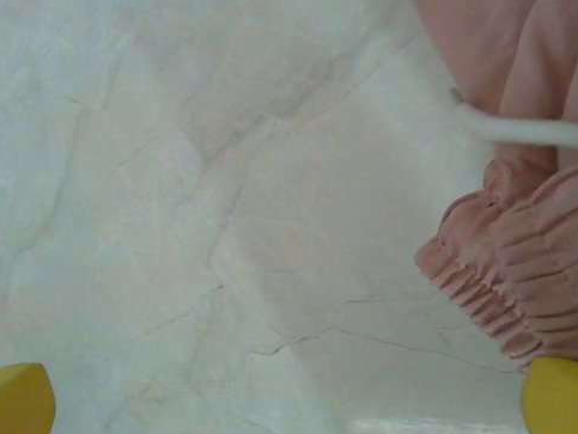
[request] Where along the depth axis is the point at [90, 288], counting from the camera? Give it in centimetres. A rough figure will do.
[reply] About 40 centimetres from the camera.
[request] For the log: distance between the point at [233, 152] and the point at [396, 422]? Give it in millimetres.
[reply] It comes to 171 millimetres.
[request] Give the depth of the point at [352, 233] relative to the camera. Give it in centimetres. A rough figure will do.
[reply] It's roughly 24 centimetres from the lens.
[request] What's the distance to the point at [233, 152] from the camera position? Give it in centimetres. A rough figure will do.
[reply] The point at [233, 152] sits about 28 centimetres away.
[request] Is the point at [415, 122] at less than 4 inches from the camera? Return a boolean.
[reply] False
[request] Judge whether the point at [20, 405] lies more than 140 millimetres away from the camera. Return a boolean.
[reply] False
